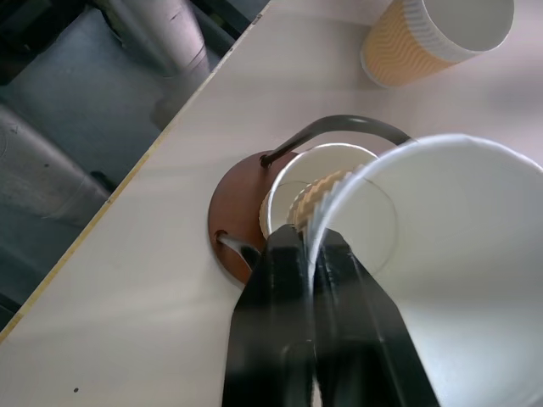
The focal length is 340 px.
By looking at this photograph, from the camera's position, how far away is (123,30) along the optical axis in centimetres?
36.9

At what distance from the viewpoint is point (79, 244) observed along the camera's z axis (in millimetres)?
224

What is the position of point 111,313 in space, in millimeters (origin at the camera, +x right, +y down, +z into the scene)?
(-105, 75, 225)

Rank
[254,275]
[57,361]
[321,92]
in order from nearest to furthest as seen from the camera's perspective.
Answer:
[254,275] → [57,361] → [321,92]

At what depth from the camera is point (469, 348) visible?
0.10 meters

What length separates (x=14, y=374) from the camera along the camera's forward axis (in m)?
0.21

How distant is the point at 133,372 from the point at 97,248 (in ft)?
0.29

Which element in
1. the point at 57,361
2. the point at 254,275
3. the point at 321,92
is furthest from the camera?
the point at 321,92

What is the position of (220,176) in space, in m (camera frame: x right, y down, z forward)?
(-0.035, -0.020, 0.249)

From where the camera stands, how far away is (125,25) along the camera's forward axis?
360mm

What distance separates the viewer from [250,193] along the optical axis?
0.814ft

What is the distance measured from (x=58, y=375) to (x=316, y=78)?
0.28m

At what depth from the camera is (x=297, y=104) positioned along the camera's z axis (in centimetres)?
27.0

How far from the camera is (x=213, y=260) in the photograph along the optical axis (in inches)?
9.59

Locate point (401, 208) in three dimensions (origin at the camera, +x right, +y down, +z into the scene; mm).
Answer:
(52, 2, 129)

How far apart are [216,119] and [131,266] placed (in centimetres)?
12.3

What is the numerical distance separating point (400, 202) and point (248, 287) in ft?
0.28

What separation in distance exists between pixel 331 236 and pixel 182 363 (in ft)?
0.67

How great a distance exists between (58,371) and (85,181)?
0.28 meters

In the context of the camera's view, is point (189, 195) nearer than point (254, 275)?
No

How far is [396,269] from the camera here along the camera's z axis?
0.14 m

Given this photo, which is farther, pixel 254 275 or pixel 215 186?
pixel 215 186
